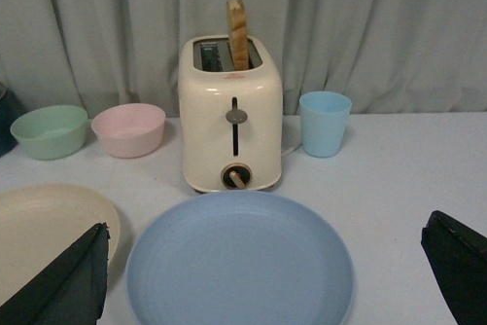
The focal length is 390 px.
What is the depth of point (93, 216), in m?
0.468
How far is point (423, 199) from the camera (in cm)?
50.1
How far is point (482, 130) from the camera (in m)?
0.644
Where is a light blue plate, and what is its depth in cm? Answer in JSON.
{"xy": [239, 275], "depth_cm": 39.6}
